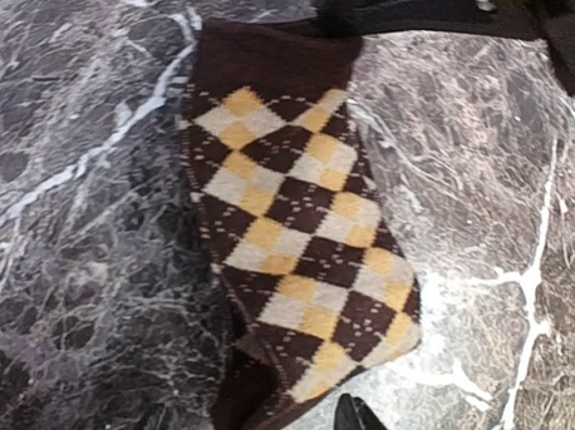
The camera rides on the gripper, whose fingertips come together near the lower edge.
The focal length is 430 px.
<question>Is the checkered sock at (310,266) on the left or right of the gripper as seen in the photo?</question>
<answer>Right.</answer>
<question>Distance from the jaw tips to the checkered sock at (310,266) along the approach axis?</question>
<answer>7.4cm.</answer>
